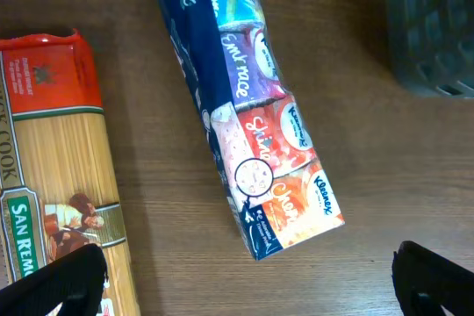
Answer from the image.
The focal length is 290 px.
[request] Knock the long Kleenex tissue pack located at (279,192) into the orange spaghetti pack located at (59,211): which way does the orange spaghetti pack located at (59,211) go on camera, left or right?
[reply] left
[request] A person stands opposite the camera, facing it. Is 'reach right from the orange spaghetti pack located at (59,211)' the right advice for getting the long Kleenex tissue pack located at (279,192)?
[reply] no
